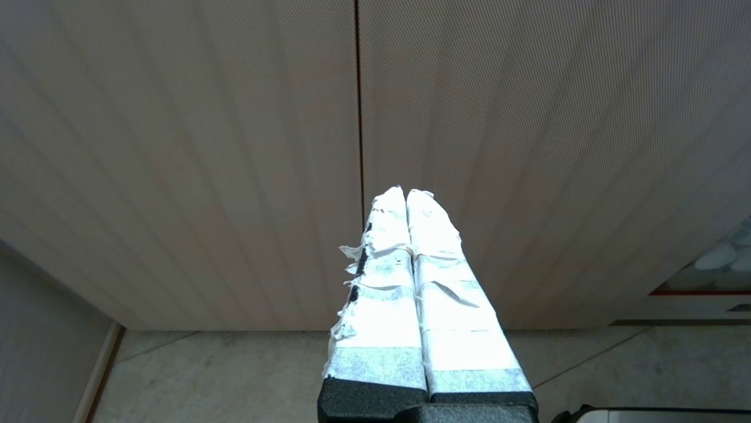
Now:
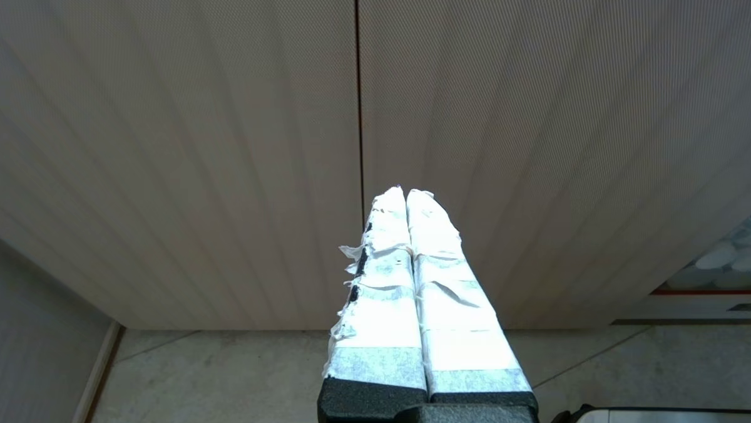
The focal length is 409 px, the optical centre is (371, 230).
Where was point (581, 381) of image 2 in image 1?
[581, 382]
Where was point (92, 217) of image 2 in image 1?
[93, 218]
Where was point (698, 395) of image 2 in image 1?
[698, 396]
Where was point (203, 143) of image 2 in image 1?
[204, 144]
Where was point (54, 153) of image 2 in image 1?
[55, 154]
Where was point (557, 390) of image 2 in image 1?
[557, 391]
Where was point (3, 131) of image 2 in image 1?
[5, 132]
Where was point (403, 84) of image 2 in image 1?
[403, 85]
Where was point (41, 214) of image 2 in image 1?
[42, 215]
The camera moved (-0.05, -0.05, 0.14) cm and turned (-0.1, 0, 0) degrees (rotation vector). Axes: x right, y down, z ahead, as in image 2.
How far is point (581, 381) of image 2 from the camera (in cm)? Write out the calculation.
Same point in image 1: (581, 382)
Lens distortion: small
Without the rotation = (581, 382) rotated by (0.1, 0, 0) degrees = (581, 381)
Disparity in x = 581 - 581 = 0 px, too small to triangulate
Depth by eye: about 72.9 cm
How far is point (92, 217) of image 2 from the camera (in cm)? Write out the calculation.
Same point in image 1: (93, 218)
Lens distortion: small
Without the rotation = (93, 218) rotated by (0.1, 0, 0) degrees = (93, 217)
Disparity in x = 93 - 92 = 1 px, too small to triangulate
Depth by eye: about 43.7 cm
